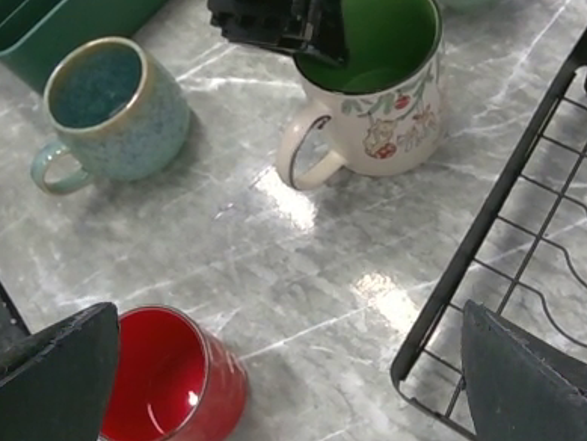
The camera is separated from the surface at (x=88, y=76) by 506 mm.
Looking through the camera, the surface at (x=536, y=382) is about 96 mm away.
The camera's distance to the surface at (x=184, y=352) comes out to 425 mm.
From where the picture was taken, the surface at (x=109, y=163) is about 484 mm away.
